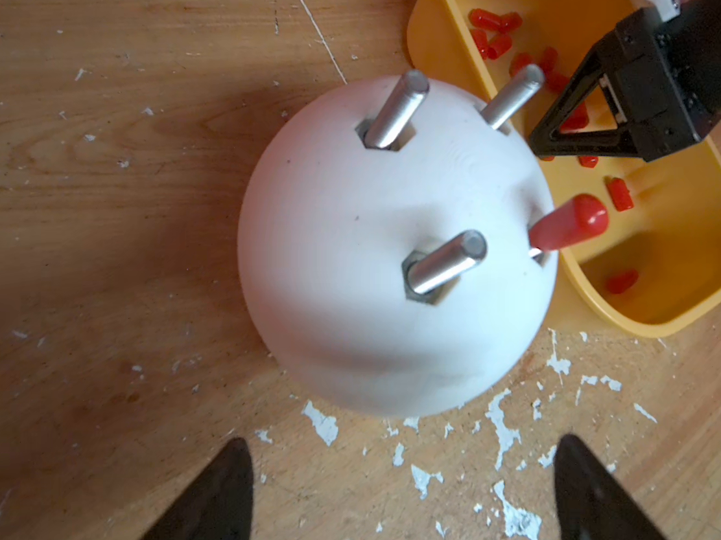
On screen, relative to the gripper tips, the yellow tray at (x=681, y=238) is higher.
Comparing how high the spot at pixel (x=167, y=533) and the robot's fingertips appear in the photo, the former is lower.
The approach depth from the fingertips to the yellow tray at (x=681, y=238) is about 19 centimeters.
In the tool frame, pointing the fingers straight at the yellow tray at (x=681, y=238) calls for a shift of 19 centimeters right and 6 centimeters down.
